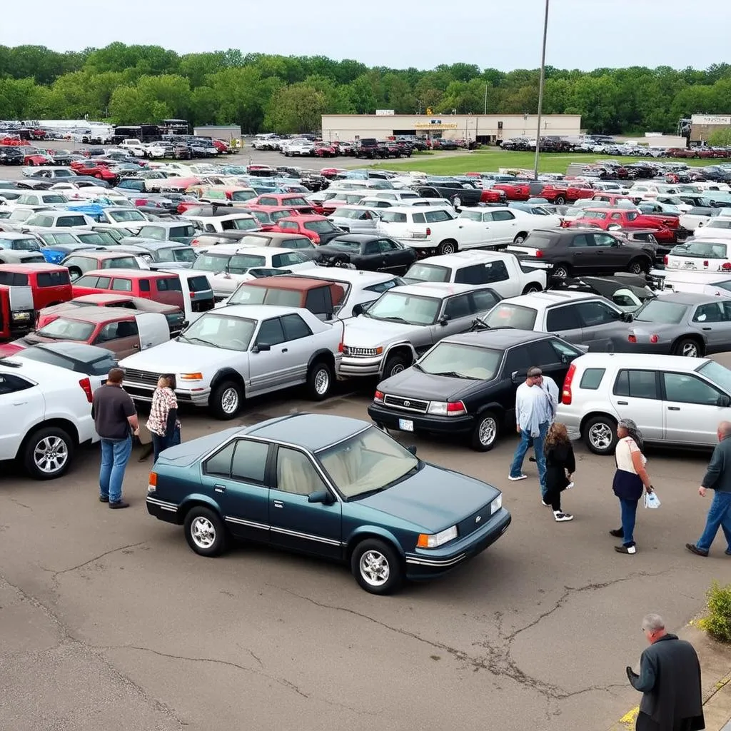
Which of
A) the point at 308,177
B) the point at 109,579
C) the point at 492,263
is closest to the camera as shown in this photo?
the point at 109,579

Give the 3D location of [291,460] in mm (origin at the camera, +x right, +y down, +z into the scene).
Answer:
(-721, 930, 9617)

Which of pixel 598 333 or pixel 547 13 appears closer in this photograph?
pixel 598 333

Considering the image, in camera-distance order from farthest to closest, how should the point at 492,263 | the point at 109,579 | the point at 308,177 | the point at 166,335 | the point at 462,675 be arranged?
the point at 308,177 → the point at 492,263 → the point at 166,335 → the point at 109,579 → the point at 462,675

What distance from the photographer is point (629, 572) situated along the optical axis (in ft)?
32.4

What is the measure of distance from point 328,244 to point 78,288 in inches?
372

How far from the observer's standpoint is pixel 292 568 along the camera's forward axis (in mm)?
9852

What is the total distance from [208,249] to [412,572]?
57.6 feet

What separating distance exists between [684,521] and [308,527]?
468 centimetres

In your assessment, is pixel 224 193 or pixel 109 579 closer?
pixel 109 579

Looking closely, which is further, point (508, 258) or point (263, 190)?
point (263, 190)

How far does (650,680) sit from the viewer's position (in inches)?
241

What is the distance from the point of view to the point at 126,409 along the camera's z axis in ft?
37.4

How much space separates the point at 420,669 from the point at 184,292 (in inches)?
544

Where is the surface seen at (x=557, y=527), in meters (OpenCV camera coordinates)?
(2.17, 1.83, 11.11)

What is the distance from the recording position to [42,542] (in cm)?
1048

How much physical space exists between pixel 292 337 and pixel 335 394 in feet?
5.20

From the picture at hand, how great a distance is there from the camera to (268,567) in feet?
32.4

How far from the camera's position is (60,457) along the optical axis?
12.6 meters

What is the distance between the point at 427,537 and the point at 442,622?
753 millimetres

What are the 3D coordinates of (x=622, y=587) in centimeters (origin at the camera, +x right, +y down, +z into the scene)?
(248, 214, 950)

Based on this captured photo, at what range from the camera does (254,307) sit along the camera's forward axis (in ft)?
54.1

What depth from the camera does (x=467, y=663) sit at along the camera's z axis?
7969 millimetres
